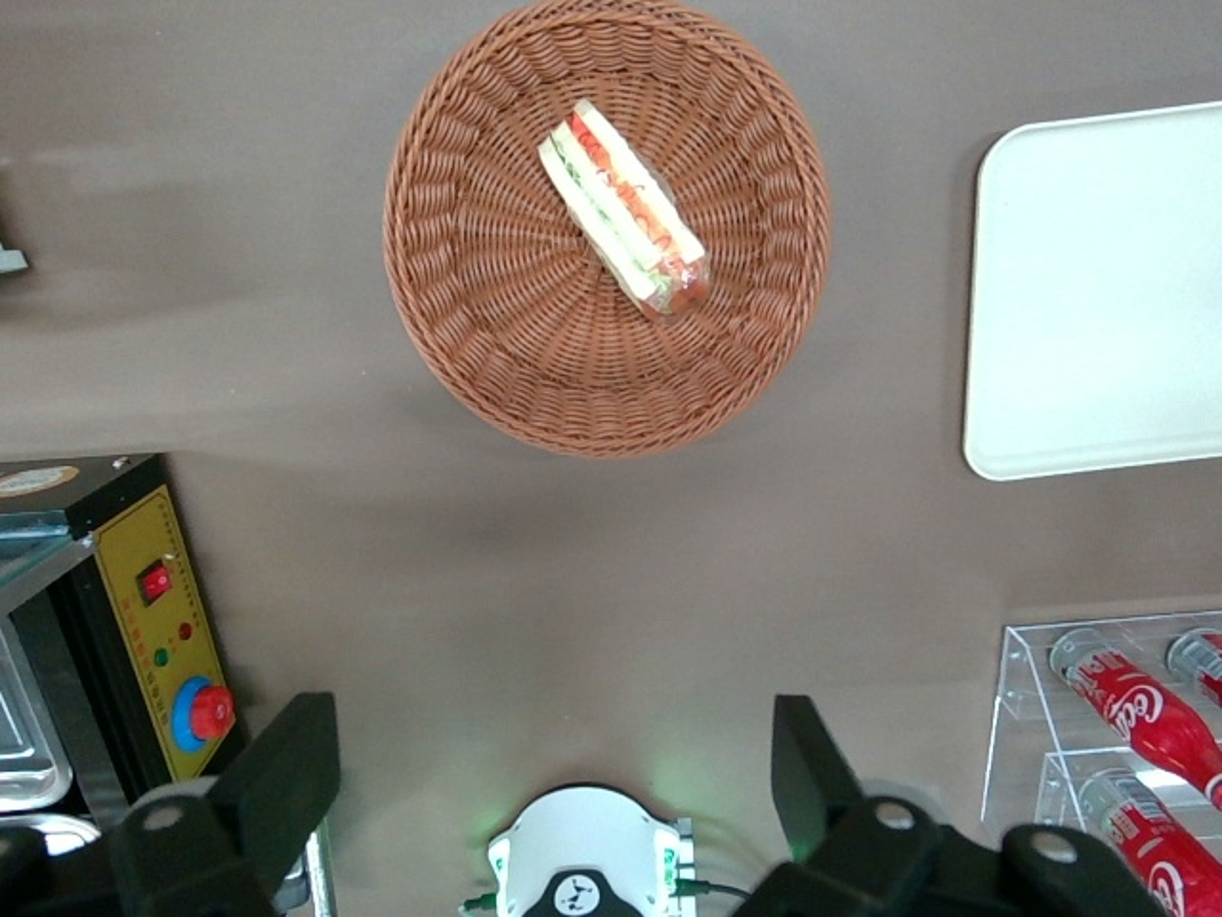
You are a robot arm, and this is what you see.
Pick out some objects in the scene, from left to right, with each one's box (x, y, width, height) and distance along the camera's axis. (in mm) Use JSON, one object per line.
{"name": "round wicker basket", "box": [384, 0, 445, 457], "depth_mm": 535}
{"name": "wrapped sandwich", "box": [538, 99, 172, 224], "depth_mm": 427}
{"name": "white tray", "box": [964, 103, 258, 377], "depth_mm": 565}
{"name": "clear acrylic rack", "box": [981, 611, 241, 247], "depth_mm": 701}
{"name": "red soda bottle", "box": [1050, 629, 172, 179], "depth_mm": 551}
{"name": "red soda bottle", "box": [1079, 768, 143, 149], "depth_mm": 521}

